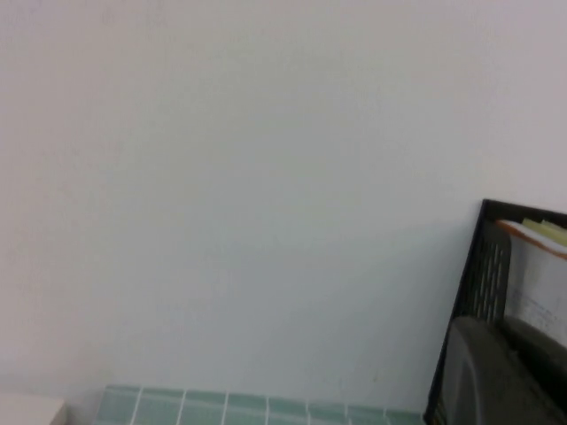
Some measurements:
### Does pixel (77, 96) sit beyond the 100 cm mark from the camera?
nope

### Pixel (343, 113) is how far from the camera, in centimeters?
Approximately 50 cm.

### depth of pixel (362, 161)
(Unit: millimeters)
I'd say 515 mm.

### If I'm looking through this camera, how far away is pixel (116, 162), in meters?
0.50 m or so.

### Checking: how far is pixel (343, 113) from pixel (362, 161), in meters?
Close to 0.05 m.

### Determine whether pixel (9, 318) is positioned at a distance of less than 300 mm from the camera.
nope

